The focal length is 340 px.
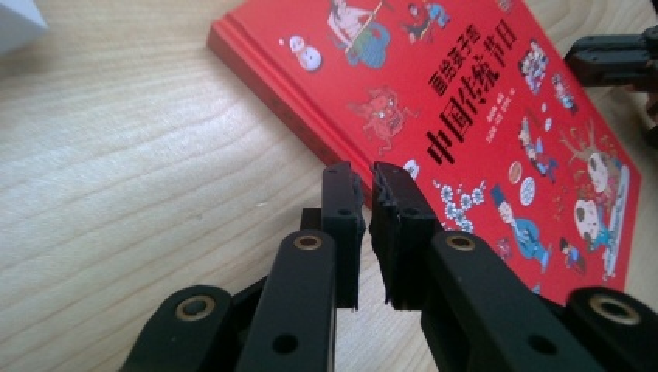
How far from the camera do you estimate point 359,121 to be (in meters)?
0.125

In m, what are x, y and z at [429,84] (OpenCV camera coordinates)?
(0.044, -0.045, 0.147)

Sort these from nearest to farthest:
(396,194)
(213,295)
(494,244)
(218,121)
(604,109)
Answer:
1. (213,295)
2. (396,194)
3. (218,121)
4. (494,244)
5. (604,109)

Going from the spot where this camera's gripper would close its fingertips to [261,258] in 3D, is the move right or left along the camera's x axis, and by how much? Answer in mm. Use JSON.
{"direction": "left", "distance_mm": 32}

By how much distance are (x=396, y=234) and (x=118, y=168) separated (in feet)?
0.256

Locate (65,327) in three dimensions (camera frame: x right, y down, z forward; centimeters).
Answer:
(-6.5, 3.5, 8.2)

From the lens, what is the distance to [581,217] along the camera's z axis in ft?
0.623

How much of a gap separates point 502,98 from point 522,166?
0.037 m

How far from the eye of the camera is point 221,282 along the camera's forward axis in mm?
101

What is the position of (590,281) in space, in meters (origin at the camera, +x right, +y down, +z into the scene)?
(0.143, 0.052, 0.183)

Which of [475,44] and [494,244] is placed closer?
[494,244]

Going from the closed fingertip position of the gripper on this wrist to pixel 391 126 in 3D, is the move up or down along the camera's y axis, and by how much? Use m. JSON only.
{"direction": "up", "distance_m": 0.025}

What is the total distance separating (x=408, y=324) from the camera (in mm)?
132

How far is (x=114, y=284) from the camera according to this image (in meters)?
0.089

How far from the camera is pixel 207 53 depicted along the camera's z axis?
11.3 centimetres

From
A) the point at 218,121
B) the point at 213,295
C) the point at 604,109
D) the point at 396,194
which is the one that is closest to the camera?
the point at 213,295

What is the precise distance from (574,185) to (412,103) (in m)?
0.125

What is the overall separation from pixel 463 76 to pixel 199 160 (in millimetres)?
126

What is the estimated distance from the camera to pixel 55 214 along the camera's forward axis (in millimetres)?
85

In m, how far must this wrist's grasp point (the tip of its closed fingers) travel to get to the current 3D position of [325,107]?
0.032

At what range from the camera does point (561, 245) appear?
0.175 meters

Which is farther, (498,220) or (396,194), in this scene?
(498,220)

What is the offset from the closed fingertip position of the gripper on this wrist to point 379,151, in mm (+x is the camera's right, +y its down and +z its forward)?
(9, -15, 15)

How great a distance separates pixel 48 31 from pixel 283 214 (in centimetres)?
8.4

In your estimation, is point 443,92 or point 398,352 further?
point 443,92

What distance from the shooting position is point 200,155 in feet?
0.346

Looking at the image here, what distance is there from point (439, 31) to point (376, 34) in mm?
40
